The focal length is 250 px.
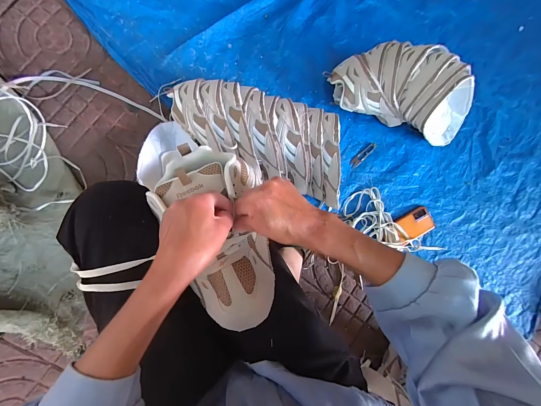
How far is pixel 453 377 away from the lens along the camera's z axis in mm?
233

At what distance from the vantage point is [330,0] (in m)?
0.791

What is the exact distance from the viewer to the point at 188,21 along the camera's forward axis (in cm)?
71.7

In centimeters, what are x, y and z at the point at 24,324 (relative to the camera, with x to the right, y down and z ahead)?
(-49.1, 24.3, 50.5)

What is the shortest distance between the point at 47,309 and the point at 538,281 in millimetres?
1326

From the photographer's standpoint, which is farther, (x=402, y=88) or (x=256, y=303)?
(x=402, y=88)

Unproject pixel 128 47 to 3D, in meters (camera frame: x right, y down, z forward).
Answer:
(-0.384, -0.419, 0.682)

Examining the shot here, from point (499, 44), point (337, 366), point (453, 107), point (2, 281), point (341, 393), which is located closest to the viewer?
point (341, 393)

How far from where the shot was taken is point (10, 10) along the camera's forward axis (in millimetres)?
646

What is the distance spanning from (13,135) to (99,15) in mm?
380

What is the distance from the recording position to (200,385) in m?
0.337

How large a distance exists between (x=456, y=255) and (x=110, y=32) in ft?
3.824

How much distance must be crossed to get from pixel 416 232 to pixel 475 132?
38.8 centimetres

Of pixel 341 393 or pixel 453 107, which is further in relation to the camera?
pixel 453 107

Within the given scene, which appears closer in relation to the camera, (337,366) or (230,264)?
(230,264)

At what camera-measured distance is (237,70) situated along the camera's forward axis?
0.729 meters

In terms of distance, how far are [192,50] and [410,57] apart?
565 mm

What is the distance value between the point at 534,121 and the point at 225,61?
3.307 ft

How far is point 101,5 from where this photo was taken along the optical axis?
0.675 meters

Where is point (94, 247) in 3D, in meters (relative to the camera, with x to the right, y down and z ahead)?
(-0.204, 0.052, 0.294)

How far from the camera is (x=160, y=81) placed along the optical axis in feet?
2.261

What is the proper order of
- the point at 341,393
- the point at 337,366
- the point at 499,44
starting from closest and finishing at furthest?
the point at 341,393
the point at 337,366
the point at 499,44

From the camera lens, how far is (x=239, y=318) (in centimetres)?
30.6
